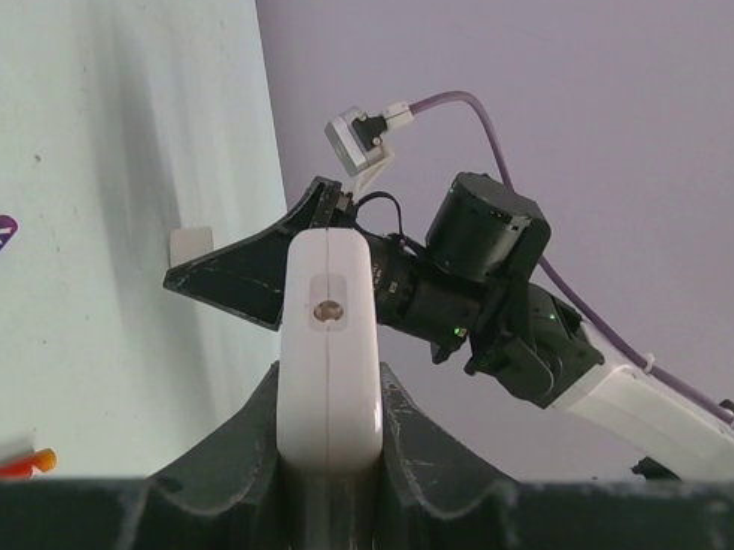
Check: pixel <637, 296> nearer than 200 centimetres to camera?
Yep.

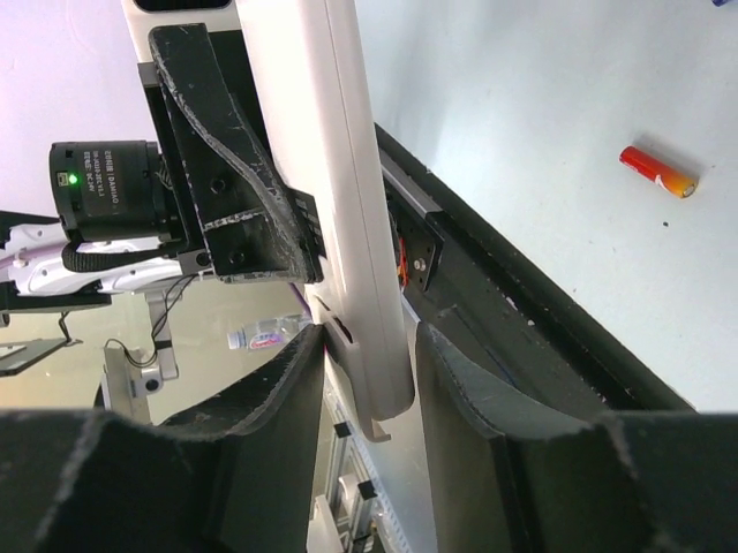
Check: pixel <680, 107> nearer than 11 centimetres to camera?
Nope.

